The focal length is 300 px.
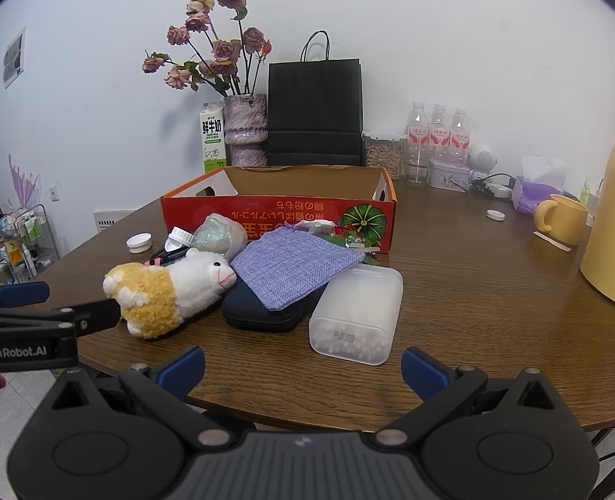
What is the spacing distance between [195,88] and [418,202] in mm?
665

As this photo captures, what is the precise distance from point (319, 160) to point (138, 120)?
0.77 meters

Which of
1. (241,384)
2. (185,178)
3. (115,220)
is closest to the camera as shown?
(241,384)

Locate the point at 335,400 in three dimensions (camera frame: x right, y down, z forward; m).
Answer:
(0.020, 0.103, 0.190)

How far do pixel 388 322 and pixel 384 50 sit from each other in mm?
826

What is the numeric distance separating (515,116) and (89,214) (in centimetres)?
183.1

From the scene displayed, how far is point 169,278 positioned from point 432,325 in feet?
0.80

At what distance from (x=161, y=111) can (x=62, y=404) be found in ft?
3.79

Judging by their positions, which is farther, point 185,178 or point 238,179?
point 185,178

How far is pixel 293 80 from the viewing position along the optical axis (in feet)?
2.39

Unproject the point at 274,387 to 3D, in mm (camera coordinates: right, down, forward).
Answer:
(-24, 99, 203)

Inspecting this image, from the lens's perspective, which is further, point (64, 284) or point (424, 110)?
point (424, 110)

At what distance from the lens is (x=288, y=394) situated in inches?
7.71

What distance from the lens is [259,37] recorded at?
0.62 meters

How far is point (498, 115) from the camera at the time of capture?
0.70 meters

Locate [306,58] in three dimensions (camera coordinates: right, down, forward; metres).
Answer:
(-0.002, -0.573, 0.772)

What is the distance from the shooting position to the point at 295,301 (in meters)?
0.24

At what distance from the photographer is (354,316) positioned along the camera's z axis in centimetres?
21.5

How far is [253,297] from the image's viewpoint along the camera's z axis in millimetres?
260

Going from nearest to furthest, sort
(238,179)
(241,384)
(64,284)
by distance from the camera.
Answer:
(241,384) < (64,284) < (238,179)

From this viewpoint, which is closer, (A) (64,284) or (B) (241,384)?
(B) (241,384)

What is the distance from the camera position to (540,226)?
462 millimetres

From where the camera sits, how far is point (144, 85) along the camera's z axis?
0.91 m
